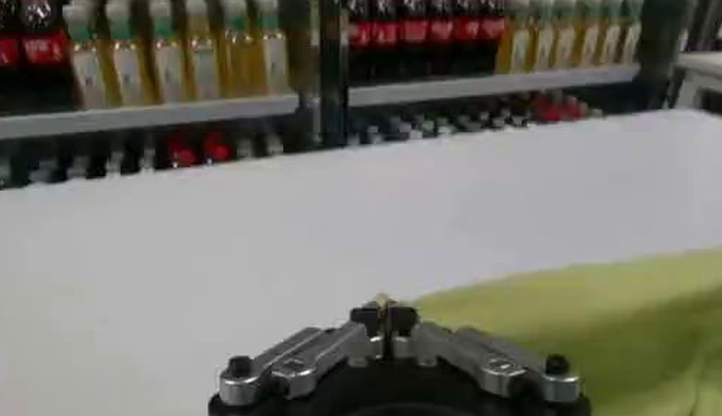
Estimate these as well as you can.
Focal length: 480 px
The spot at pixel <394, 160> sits 22 in from the camera.
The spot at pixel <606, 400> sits 10 in from the camera.
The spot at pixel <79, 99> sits 37 in from the camera.
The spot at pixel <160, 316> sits 13 in from the camera.
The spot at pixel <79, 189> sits 19 in from the camera.
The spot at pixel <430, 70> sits 46 in from the camera.
